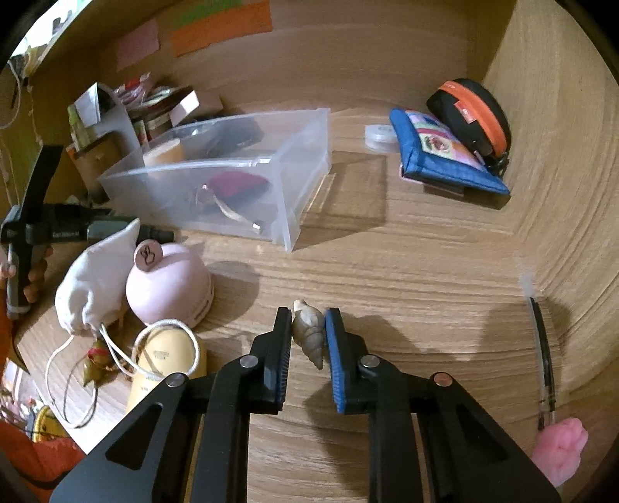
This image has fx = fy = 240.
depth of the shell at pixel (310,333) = 11 centimeters
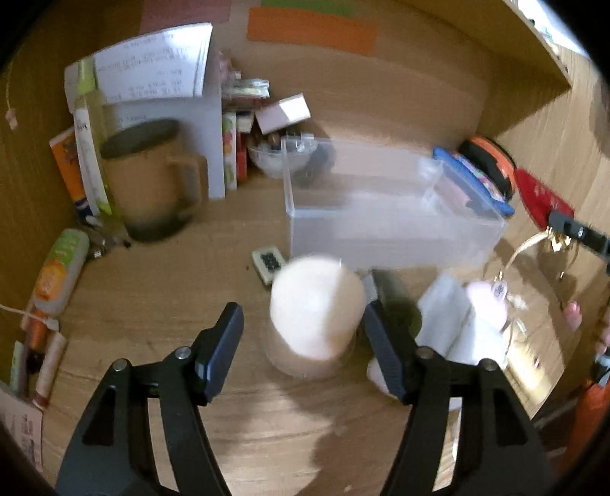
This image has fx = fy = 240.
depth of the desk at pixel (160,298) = 18 centimeters
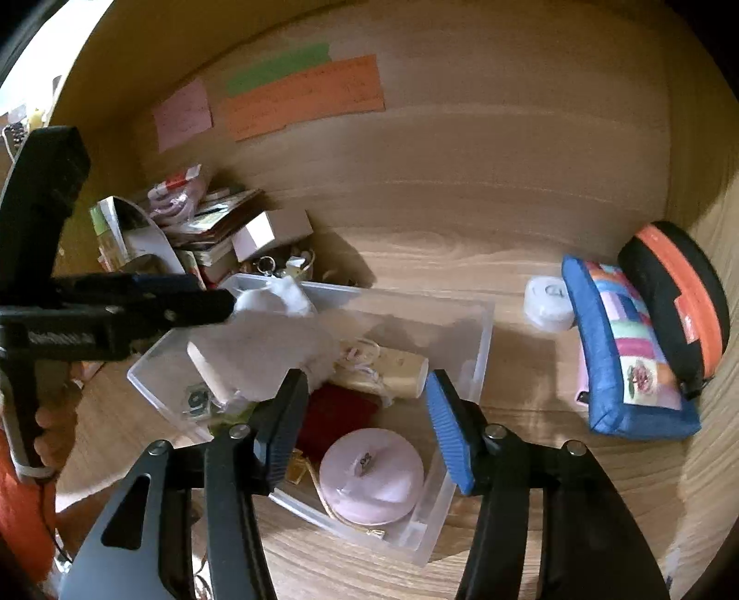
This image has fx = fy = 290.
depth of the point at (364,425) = 19 centimeters
